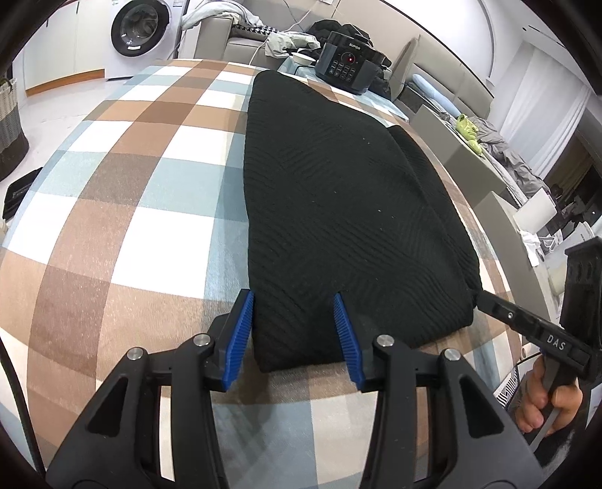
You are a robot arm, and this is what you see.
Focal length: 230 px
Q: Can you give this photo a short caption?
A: Folded black garment on a checked tablecloth
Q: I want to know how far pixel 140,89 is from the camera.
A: About 27.6cm from the camera.
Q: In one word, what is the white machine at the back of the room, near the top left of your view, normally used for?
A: Laundry
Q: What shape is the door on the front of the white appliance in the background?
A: Round
